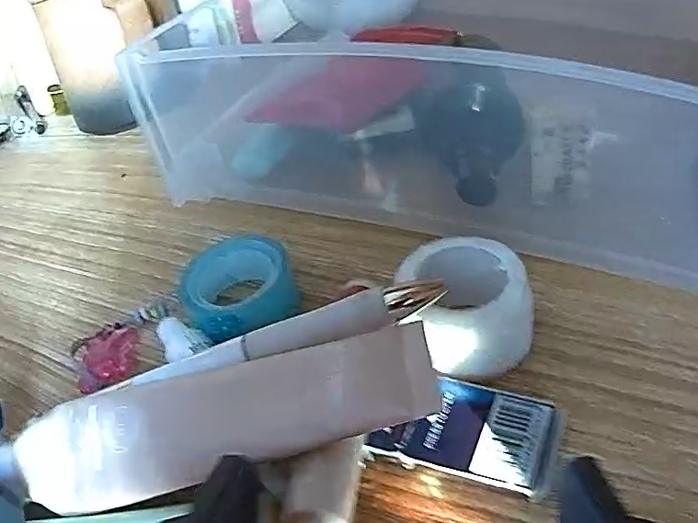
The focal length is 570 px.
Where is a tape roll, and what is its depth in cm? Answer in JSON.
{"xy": [478, 333], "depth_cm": 14.8}
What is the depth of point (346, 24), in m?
0.311
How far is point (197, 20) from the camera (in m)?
0.213
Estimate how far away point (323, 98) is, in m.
0.172
